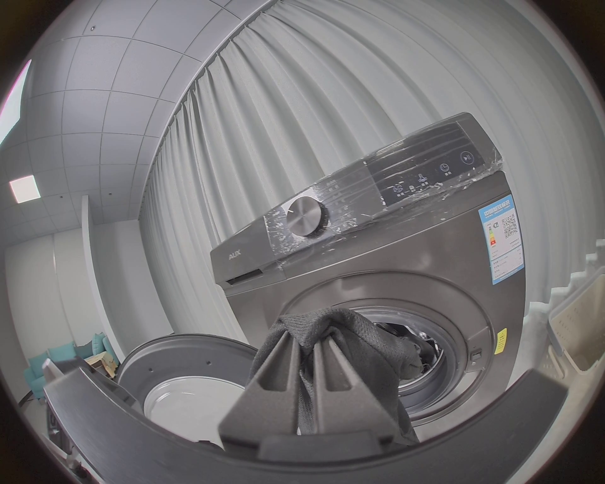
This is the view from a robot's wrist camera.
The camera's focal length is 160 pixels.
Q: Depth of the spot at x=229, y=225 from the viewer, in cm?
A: 111 centimetres
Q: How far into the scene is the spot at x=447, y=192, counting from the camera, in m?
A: 0.16 metres
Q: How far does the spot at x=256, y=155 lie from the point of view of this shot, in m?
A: 0.89 metres
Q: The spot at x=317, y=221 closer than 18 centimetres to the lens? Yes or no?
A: No
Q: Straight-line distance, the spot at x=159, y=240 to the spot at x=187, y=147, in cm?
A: 170 centimetres
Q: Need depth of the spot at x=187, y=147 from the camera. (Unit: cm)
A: 131 centimetres
